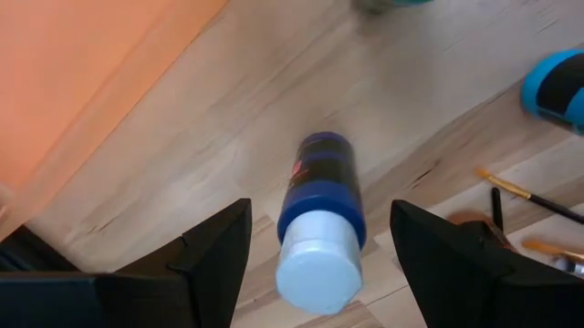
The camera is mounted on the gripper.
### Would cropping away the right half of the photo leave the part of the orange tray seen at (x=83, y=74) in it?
yes

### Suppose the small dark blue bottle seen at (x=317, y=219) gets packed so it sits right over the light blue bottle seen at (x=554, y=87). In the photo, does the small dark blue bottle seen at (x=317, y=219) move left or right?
right

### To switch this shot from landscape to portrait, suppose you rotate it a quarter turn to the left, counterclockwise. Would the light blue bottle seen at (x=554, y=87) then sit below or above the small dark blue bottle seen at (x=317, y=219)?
above

